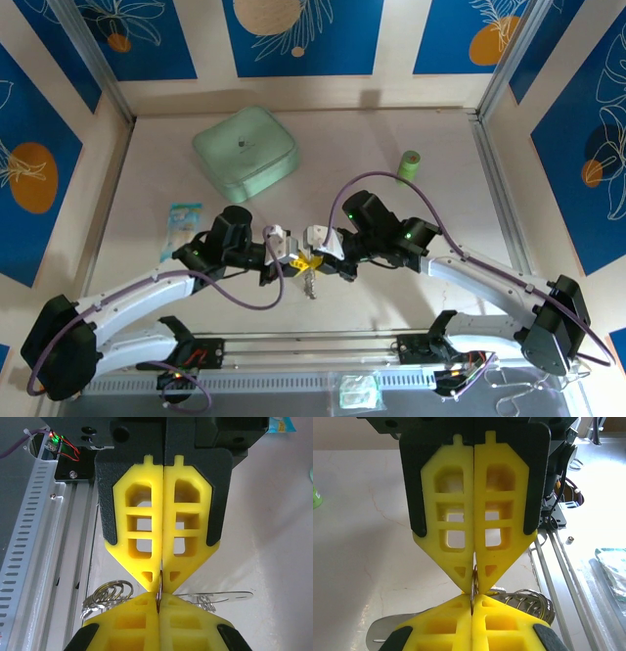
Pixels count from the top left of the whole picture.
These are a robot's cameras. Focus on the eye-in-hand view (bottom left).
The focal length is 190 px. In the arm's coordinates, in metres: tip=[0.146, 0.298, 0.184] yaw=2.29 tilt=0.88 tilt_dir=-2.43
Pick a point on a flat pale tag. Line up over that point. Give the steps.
Flat pale tag: at (227, 596)
Going straight down, the gripper lands at: (156, 611)
Error right in the picture: about 0.095 m
Error up in the picture: about 0.019 m
Picture right, in the arm's axes = (cos(yaw), sin(yaw)) = (cos(2.29), sin(2.29)) = (-0.659, 0.752)
Picture up, in the arm's axes = (-sin(yaw), cos(yaw)) = (-0.752, -0.659)
Move = error right * picture right + error up * picture up = 0.095 * (-0.659, 0.752) + 0.019 * (-0.752, -0.659) = (-0.077, 0.059) m
Target = tip + move = (0.146, 0.298) + (-0.077, 0.059) = (0.069, 0.357) m
Distance to move = sqrt((-0.077)^2 + 0.059^2) = 0.097 m
Lined up before the move (within 0.02 m)? 0.097 >= 0.02, so no
